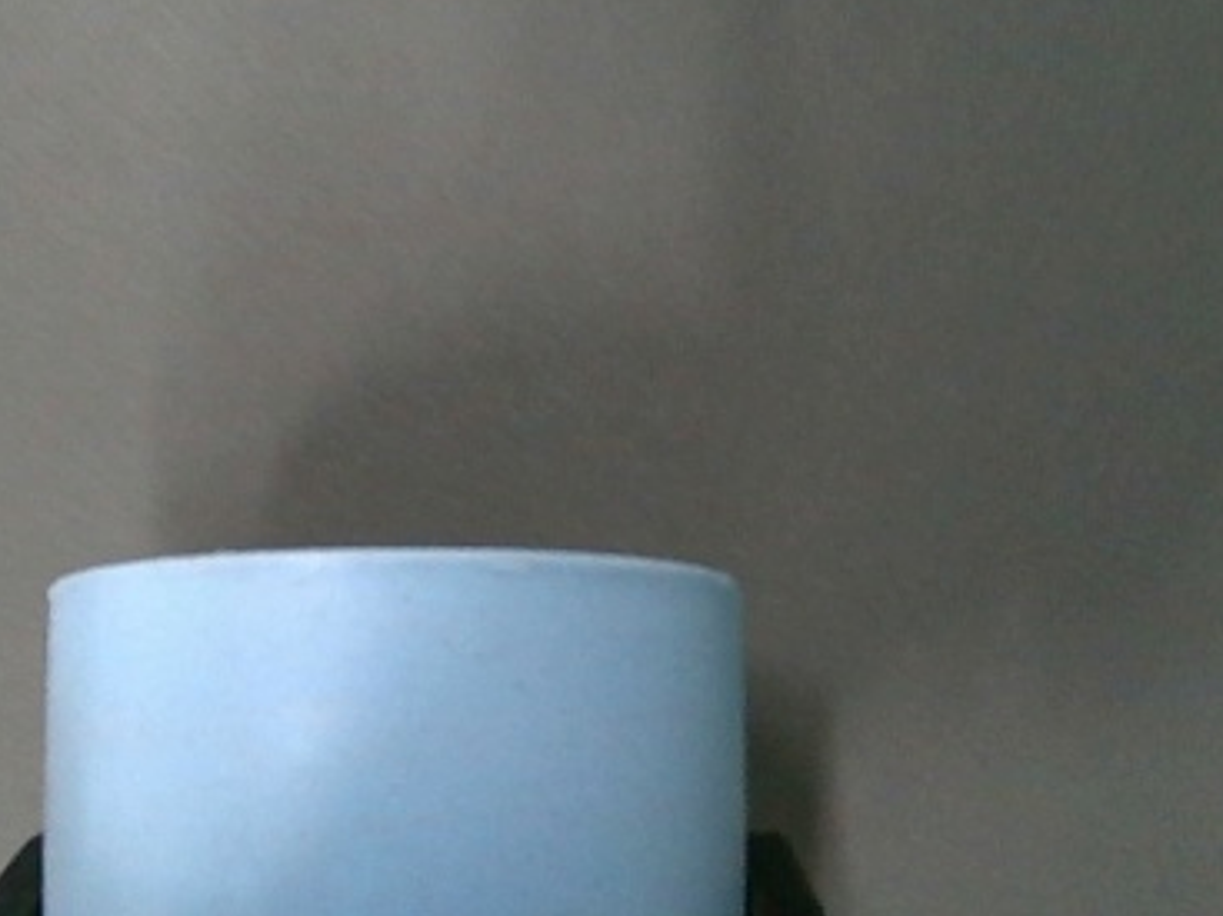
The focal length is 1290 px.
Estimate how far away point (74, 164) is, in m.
0.19
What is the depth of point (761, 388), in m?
0.18
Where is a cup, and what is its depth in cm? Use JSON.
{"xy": [398, 807], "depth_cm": 11.0}
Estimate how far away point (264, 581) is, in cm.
11.4
